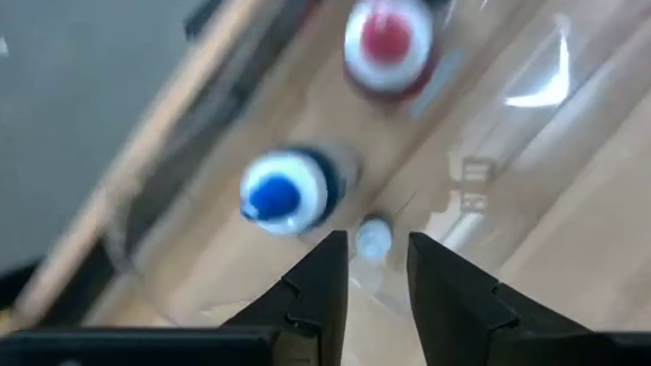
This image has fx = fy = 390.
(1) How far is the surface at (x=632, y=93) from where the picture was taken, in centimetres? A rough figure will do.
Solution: The depth is 19 cm.
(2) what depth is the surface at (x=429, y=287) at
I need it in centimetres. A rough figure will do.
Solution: 8 cm or so.
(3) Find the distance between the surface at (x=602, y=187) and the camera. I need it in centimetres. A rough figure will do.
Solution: Approximately 20 cm.
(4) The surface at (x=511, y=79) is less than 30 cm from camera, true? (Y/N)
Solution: Y.
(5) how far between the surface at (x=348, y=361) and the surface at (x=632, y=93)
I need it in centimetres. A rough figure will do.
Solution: About 22 cm apart.
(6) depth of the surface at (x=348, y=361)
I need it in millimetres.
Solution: 239 mm or so.
